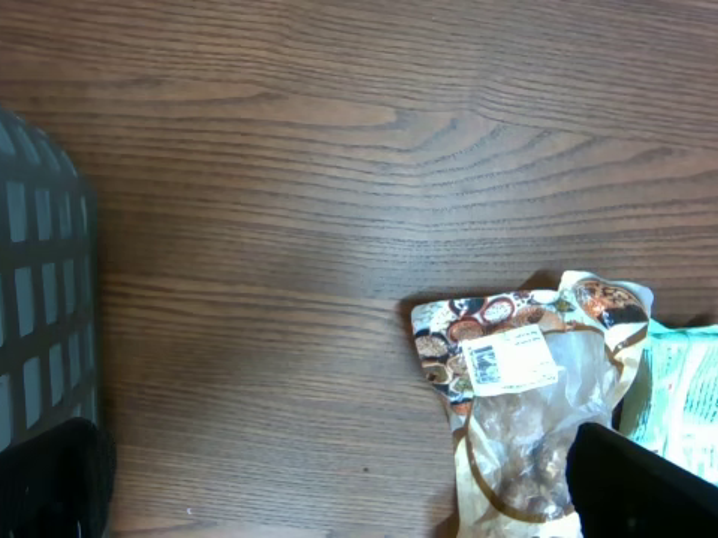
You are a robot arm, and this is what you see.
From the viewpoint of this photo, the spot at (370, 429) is 326 millimeters away.
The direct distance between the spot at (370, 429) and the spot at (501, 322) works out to 113 millimeters.
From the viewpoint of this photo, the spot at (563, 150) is 322 millimeters away.
